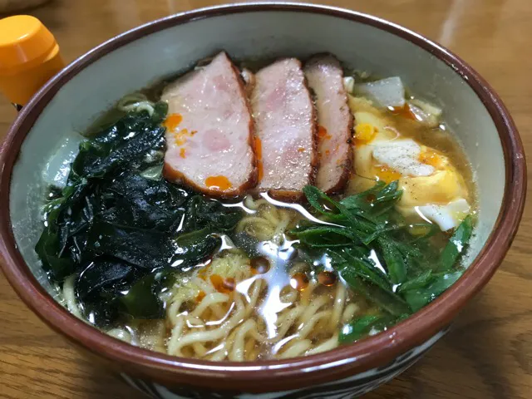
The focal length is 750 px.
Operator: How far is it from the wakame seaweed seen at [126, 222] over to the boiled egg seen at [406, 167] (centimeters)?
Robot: 10.1
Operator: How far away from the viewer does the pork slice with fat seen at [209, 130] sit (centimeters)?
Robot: 29.4
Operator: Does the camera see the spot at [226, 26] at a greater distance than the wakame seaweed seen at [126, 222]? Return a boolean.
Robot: true
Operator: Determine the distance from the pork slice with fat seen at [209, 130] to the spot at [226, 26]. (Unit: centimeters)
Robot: 4.8
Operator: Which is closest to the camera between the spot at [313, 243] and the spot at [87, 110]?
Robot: spot at [313, 243]
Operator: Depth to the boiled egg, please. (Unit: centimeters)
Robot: 27.2
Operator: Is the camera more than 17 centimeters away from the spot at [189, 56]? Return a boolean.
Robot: true
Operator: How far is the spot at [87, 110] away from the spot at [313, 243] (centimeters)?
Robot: 10.7
